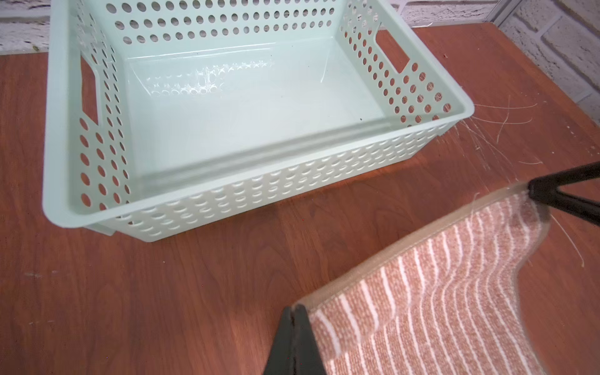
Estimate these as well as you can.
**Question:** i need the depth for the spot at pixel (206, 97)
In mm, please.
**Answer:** around 258 millimeters

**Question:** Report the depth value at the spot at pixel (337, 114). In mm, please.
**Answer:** around 276 millimeters

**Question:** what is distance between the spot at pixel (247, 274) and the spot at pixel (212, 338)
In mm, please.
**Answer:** around 51 millimeters

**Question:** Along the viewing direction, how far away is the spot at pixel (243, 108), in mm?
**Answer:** around 259 millimeters

